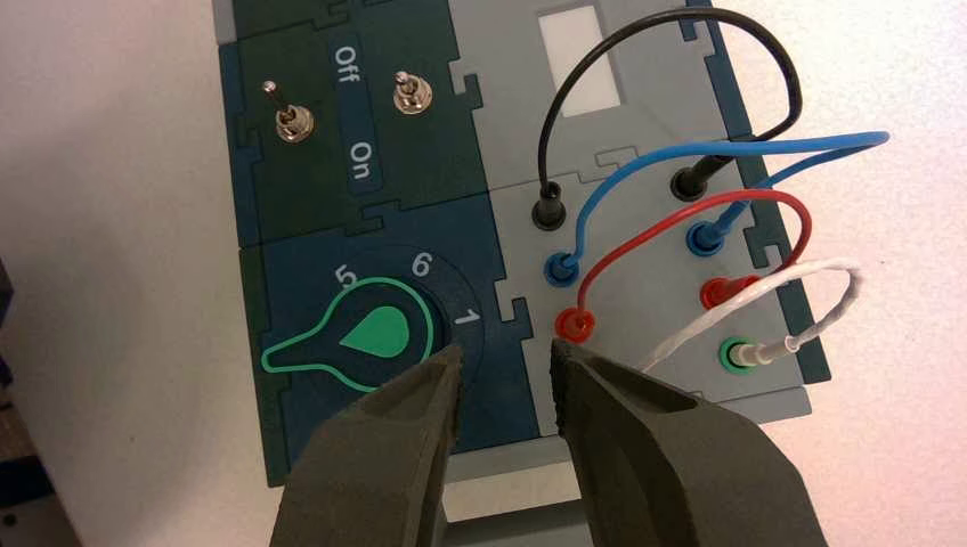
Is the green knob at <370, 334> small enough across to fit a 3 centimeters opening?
Yes

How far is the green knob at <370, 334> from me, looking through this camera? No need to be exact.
Roughly 18 centimeters

